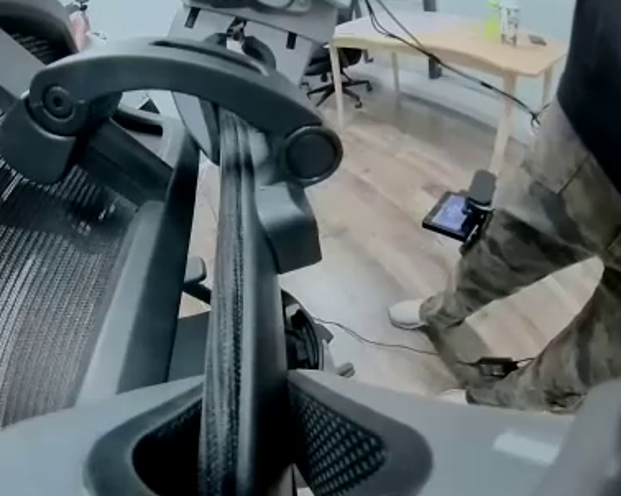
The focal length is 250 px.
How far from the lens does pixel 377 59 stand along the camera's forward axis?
2.65 metres

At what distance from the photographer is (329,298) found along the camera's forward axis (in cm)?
111.6

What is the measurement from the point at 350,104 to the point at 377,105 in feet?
0.80

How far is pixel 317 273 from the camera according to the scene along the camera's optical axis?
1198 mm

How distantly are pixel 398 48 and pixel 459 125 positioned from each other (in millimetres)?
906

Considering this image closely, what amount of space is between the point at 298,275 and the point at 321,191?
579 mm

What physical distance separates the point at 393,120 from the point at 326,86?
2.526ft

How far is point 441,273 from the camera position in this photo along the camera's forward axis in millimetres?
1079

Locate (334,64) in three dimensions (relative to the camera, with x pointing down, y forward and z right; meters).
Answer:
(-1.253, 1.522, 0.213)

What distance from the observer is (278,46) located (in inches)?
5.80

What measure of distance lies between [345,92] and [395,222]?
1504 mm

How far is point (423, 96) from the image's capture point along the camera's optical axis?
1908 mm

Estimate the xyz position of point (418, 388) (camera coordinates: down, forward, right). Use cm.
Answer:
(50.3, 83.6, 41.1)

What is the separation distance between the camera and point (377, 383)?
876 millimetres

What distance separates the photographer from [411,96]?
1.98 metres

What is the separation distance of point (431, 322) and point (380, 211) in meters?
0.65

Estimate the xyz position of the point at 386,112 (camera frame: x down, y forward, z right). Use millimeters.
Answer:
(-1081, 1896, 647)

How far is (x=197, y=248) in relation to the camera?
1.44m
